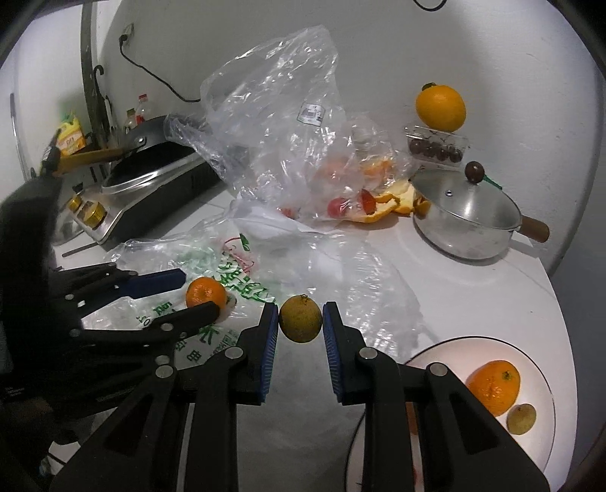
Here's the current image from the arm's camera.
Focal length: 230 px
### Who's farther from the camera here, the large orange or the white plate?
The large orange.

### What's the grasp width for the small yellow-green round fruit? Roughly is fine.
25 mm.

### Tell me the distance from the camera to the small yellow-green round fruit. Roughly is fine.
114 mm.

